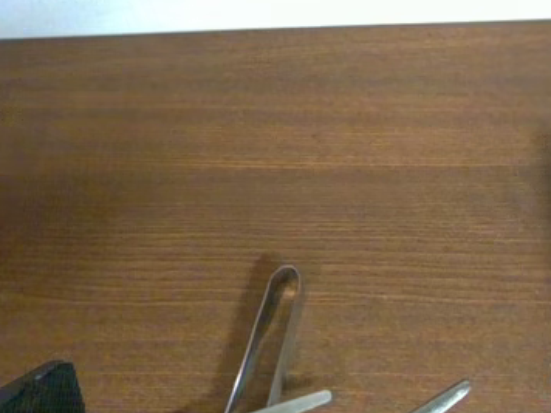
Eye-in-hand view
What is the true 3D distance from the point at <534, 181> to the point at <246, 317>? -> It's about 0.225 m.
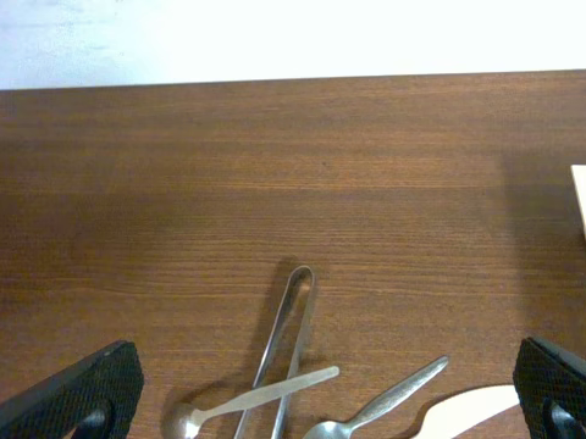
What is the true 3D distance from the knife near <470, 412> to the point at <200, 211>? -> It's about 0.282 m.
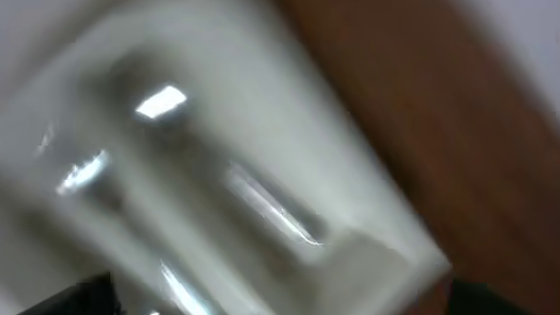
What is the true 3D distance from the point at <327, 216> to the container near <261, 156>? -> It's about 0.071 m.
